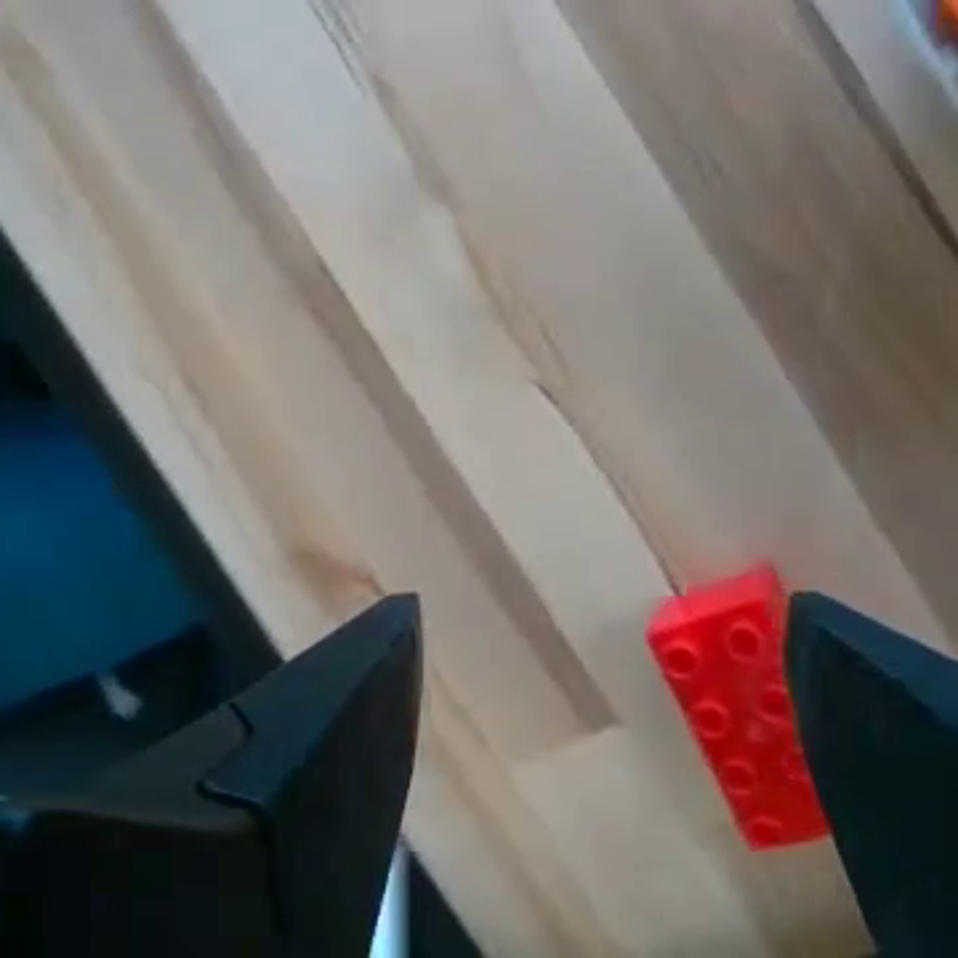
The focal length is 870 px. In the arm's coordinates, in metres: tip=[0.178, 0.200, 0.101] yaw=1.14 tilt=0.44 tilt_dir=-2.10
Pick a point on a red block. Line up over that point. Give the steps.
Red block: pixel (743, 703)
Going straight down, the gripper lands at: (773, 430)
Gap right in the picture ~ 0.002 m
Gap up in the picture ~ -0.062 m
Picture right, in the arm's axes = (cos(yaw), sin(yaw)) = (cos(1.14), sin(1.14)) = (0.418, 0.909)
Picture up, in the arm's axes = (-sin(yaw), cos(yaw)) = (-0.909, 0.418)
Move = gap right * picture right + gap up * picture up = 0.002 * (0.418, 0.909) + (-0.062) * (-0.909, 0.418) = (0.057, -0.024) m
Target = tip + move = (0.178, 0.200) + (0.057, -0.024) = (0.235, 0.176) m
Length of the move = sqrt(0.057**2 + (-0.024)**2) = 0.062 m
Lined up already (within 0.02 m)? 0.062 >= 0.02, so no
